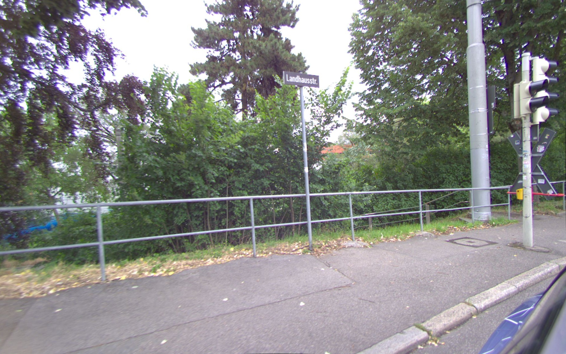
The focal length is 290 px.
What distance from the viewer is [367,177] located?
12.8m

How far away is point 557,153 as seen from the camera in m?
12.9

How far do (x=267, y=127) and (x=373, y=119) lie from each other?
6.38m

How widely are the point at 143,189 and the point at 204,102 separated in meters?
2.10

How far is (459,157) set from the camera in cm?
1204

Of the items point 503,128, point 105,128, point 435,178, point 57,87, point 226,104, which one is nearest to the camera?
point 226,104

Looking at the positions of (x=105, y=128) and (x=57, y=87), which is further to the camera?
(x=105, y=128)

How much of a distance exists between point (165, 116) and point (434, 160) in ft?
35.0

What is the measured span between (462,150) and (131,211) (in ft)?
37.5

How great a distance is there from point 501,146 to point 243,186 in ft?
34.6

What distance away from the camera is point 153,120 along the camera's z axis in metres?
6.61

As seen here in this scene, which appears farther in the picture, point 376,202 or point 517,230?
point 376,202

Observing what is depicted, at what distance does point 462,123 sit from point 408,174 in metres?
2.84

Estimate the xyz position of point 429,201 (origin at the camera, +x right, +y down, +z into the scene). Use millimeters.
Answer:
(5915, 1035, 11551)

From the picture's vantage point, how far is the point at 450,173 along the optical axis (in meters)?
11.4

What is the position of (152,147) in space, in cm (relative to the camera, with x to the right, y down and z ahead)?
(-260, -51, 601)

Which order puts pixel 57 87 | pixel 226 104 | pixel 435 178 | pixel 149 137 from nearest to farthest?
pixel 226 104, pixel 149 137, pixel 57 87, pixel 435 178

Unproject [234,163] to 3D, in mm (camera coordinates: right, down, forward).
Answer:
(-976, -210, 6445)

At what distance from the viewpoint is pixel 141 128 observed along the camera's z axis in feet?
21.3

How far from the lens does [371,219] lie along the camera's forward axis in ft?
36.1

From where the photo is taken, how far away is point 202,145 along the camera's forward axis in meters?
6.54

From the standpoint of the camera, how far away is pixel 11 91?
29.0 ft
